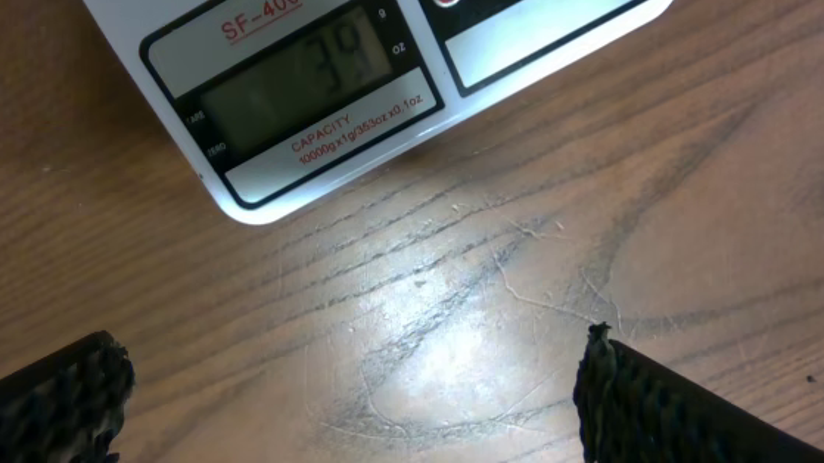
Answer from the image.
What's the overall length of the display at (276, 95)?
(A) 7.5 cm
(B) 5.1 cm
B
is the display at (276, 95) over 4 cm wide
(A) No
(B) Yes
A
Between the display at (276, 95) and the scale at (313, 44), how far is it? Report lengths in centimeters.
1.7 cm
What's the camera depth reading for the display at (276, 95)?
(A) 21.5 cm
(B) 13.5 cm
B
